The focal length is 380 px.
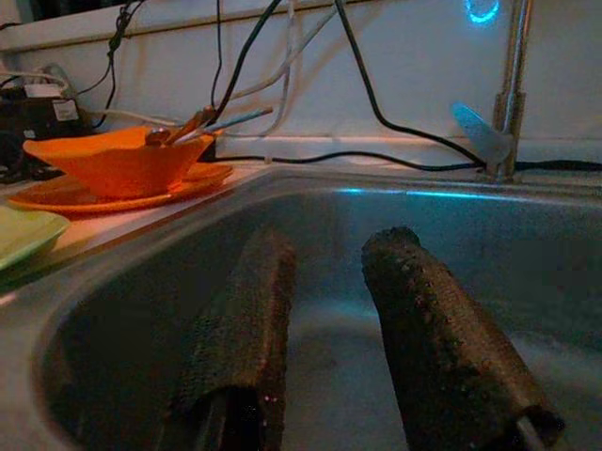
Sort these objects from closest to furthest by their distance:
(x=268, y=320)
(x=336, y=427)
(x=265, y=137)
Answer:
(x=268, y=320)
(x=336, y=427)
(x=265, y=137)

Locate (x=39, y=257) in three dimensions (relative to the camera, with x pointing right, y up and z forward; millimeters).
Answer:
(-191, -27, 272)

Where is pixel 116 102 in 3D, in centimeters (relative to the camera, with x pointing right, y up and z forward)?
(-33.5, 21.5, 67.6)

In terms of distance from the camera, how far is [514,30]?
36.1cm

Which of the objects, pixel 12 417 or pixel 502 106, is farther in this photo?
pixel 502 106

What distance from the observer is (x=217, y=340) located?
61mm

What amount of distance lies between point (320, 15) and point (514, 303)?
411 mm

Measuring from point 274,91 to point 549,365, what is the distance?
1.537 ft

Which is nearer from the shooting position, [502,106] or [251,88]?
[502,106]

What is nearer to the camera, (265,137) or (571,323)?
(571,323)

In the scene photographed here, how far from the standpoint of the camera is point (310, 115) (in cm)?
53.3

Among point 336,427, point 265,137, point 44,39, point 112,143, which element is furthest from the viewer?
point 44,39

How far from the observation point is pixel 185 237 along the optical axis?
32.8 cm

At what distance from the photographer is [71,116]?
0.67 m

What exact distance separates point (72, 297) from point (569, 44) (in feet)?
1.64

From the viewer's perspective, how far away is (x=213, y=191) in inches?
17.18

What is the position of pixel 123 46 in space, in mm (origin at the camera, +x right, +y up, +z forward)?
(-300, 295, 629)

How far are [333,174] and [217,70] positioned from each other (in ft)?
0.80

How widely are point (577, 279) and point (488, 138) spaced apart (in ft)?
0.52

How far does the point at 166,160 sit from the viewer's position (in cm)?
38.6

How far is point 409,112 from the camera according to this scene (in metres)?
0.47

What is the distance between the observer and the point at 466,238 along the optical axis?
395mm

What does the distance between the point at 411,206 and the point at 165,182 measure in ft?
0.90
